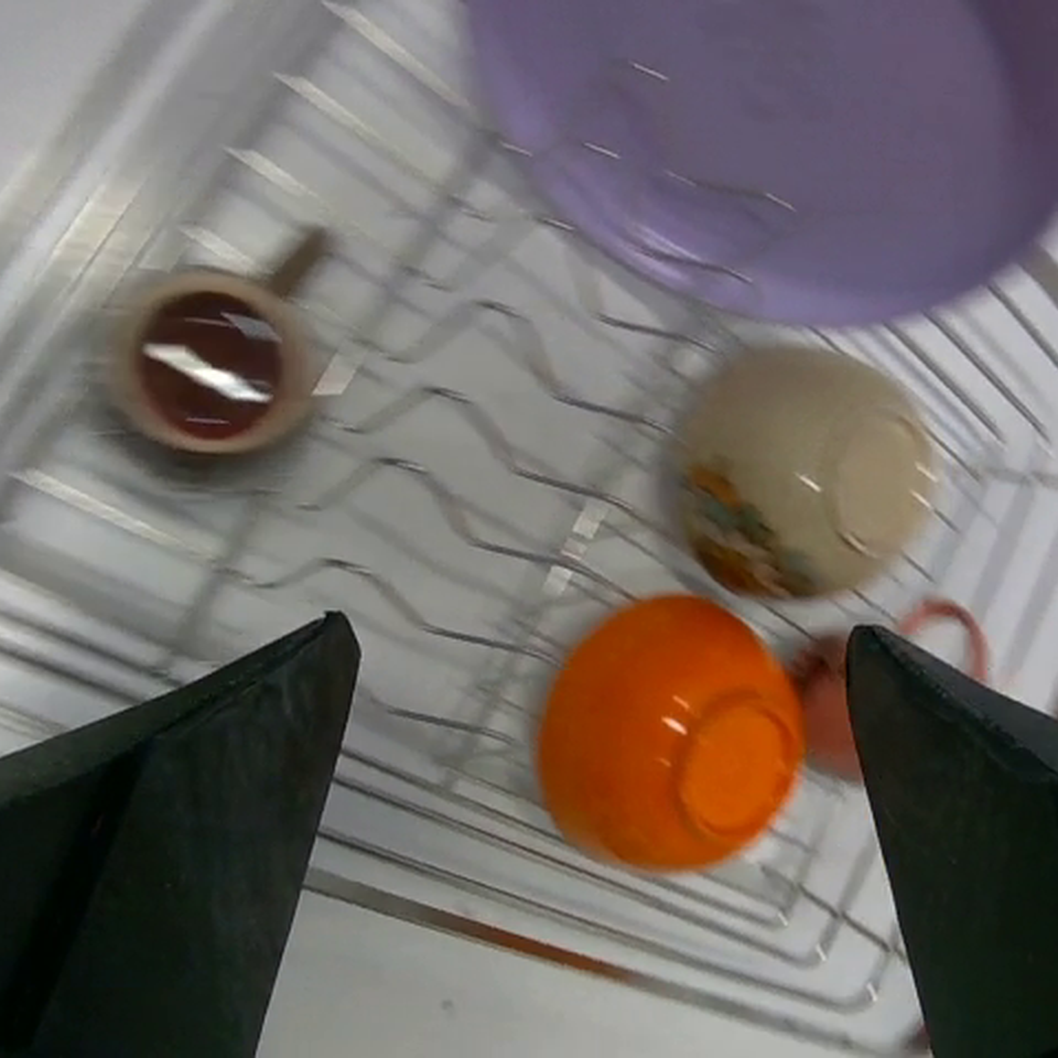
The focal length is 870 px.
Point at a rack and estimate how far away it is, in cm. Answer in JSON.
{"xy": [470, 501], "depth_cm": 34.6}
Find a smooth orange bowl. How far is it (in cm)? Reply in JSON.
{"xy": [671, 726], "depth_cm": 31.0}
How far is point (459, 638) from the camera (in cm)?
34.8
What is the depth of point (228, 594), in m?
0.305
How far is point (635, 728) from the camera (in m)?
0.310
